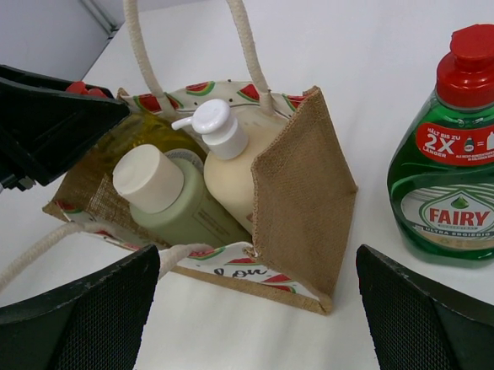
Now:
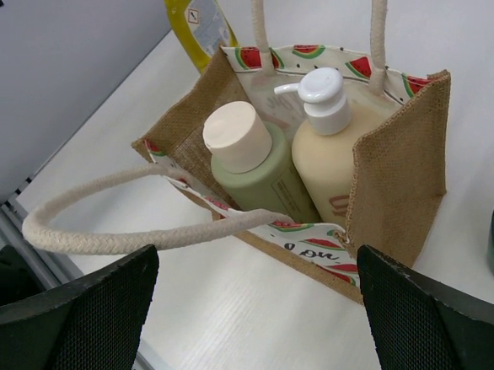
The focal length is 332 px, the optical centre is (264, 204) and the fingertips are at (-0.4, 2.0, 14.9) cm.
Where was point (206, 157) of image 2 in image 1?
[123, 201]
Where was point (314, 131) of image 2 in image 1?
[218, 158]
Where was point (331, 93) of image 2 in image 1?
[221, 122]
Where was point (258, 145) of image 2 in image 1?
[169, 182]
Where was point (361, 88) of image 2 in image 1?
[256, 111]
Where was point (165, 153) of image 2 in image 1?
[81, 209]
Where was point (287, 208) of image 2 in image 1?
[216, 234]
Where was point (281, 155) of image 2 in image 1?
[194, 186]
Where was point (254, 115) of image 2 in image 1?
[158, 155]
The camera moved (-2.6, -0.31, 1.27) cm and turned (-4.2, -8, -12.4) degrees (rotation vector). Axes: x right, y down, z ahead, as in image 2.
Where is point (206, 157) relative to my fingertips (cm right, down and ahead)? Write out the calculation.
In image 1: (123, 201)
Lens distortion: small, but the point shifts too little to triangulate reliably
Estimated depth ≈ 32.6 cm
Right of the camera = (x - centre x) * depth / focal length = (206 - 264) * 32.6 / 332 = -5.7 cm
Down from the camera = (y - centre y) * depth / focal length = (157 - 204) * 32.6 / 332 = -4.6 cm
Offset = (right, down, depth) - fingertips = (-5.7, -4.6, 32.6) - (-0.4, 2.0, 14.9) = (-5.3, -6.6, 17.7) cm
Between the fingers? no
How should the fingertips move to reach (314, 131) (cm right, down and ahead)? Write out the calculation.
In image 1: (218, 158)
Lens distortion: small
With the camera's turn undone = (218, 158) rotated by (4.2, 8, 12.4) degrees = (278, 130)
Disparity in x = 278 - 314 = -36 px
Pixels from centre = 278 - 264 = 14 px
Depth = (focal length * move right - pixels from centre * move ahead) / disparity = (332 * (-2.6) - 14 * 1.27) / (-36) = (-863.2 - 17.78) / (-36) = -880.98 / (-36) = 24.5 cm
Right of the camera = (x - centre x) * depth / focal length = (314 - 264) * 24.5 / 332 = 3.7 cm
Down from the camera = (y - centre y) * depth / focal length = (131 - 204) * 24.5 / 332 = -5.4 cm
Offset = (right, down, depth) - fingertips = (3.7, -5.4, 24.5) - (-0.4, 2.0, 14.9) = (4.1, -7.4, 9.6) cm
Between the fingers? no
